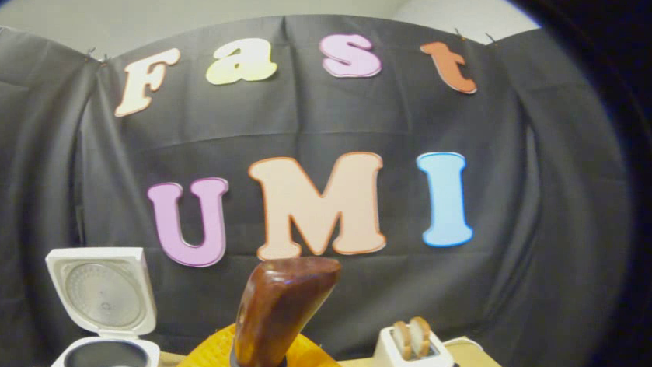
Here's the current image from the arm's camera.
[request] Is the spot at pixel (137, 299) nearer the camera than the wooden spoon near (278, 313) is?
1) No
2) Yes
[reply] 1
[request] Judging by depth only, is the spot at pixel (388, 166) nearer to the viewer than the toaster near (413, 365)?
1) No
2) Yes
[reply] 1
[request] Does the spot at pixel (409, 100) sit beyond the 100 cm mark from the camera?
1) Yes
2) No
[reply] 2
